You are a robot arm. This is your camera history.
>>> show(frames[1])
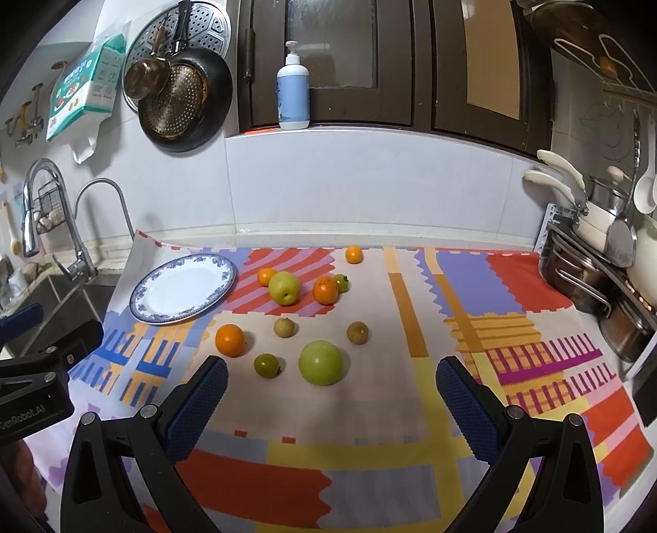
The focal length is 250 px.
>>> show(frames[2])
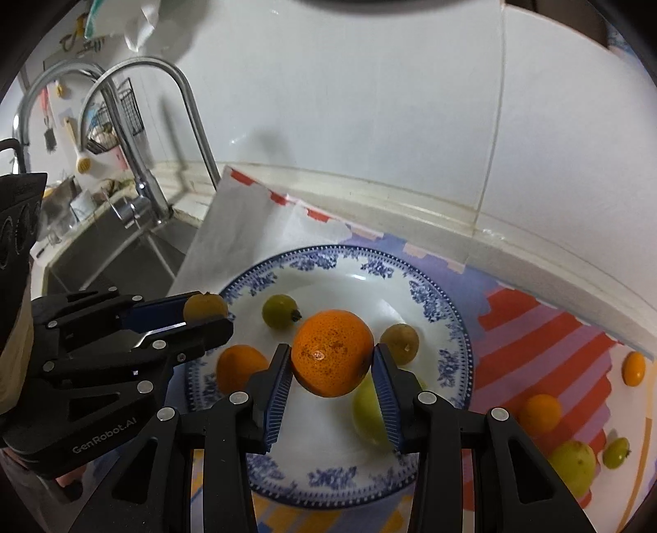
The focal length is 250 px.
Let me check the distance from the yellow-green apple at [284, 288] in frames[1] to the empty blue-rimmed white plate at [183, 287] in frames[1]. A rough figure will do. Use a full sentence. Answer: Measured point to point, the yellow-green apple at [284, 288] in frames[1] and the empty blue-rimmed white plate at [183, 287] in frames[1] are 214 millimetres apart.
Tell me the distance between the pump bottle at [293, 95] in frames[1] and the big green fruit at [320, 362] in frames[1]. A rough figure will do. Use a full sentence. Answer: Taking depth into account, the pump bottle at [293, 95] in frames[1] and the big green fruit at [320, 362] in frames[1] are 435 millimetres apart.
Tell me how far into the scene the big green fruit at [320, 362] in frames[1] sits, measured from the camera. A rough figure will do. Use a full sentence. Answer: The big green fruit at [320, 362] in frames[1] lies at roughly 252 millimetres from the camera.
